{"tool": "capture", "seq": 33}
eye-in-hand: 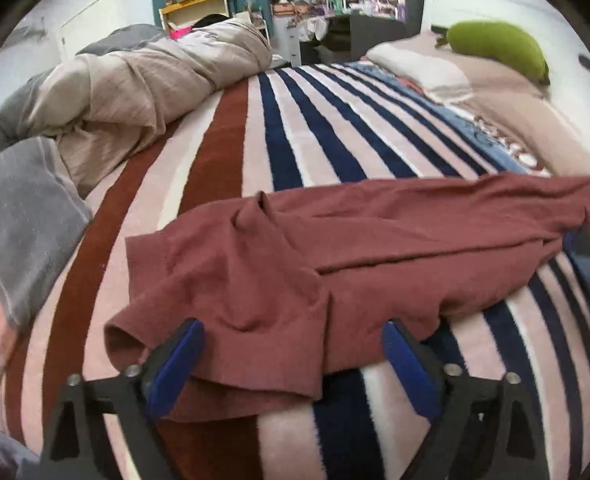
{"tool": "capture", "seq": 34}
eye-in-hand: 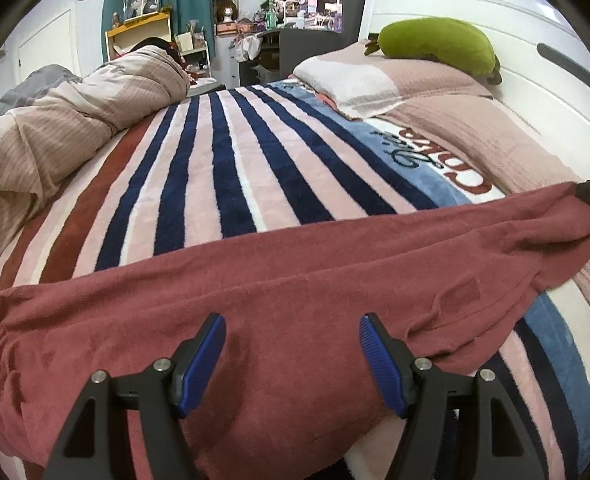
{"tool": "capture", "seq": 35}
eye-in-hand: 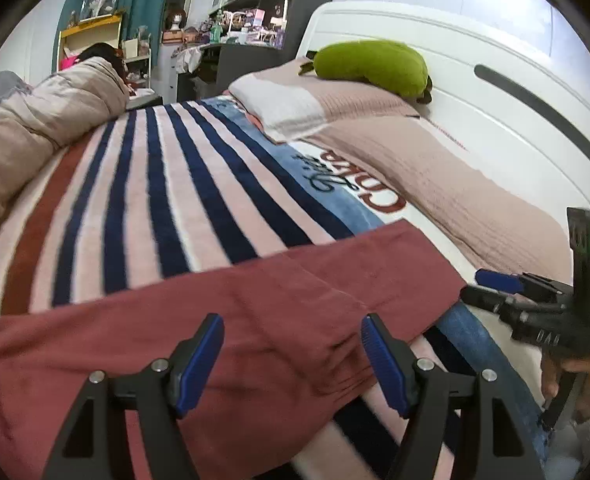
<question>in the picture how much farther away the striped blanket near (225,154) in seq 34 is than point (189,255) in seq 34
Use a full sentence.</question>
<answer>Measured from the camera, the striped blanket near (225,154) in seq 34 sits behind point (189,255) in seq 34 by 159 millimetres.</answer>
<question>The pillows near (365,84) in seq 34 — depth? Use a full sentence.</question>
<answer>The distance between the camera and the pillows near (365,84) in seq 34 comes out to 442 millimetres.</answer>
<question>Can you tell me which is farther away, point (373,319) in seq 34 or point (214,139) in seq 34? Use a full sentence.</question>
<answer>Between point (373,319) in seq 34 and point (214,139) in seq 34, the object deeper in the scene is point (214,139) in seq 34.</answer>
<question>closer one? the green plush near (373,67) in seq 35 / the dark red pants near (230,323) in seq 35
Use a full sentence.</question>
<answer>Looking at the green plush near (373,67) in seq 35 and the dark red pants near (230,323) in seq 35, what sits nearer the lens is the dark red pants.</answer>
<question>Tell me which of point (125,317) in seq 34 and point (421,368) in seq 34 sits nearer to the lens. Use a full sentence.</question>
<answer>Between point (421,368) in seq 34 and point (125,317) in seq 34, the nearer to the camera turns out to be point (421,368) in seq 34.</answer>
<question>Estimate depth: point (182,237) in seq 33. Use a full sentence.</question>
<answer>The photo places point (182,237) in seq 33 at a depth of 185 millimetres.</answer>
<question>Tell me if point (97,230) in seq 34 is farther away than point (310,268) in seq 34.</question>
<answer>yes</answer>
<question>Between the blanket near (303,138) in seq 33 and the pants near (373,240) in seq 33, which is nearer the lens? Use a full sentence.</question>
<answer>Of the blanket near (303,138) in seq 33 and the pants near (373,240) in seq 33, the one nearer the lens is the pants.</answer>
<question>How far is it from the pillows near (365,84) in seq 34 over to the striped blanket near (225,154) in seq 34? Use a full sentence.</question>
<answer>Between the pillows near (365,84) in seq 34 and the striped blanket near (225,154) in seq 34, the distance is 364 millimetres.</answer>
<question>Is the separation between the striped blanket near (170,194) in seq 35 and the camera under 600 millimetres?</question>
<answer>yes</answer>
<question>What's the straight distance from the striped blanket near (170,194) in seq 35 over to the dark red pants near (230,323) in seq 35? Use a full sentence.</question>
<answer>distance from the striped blanket near (170,194) in seq 35 to the dark red pants near (230,323) in seq 35 is roughly 224 millimetres</answer>
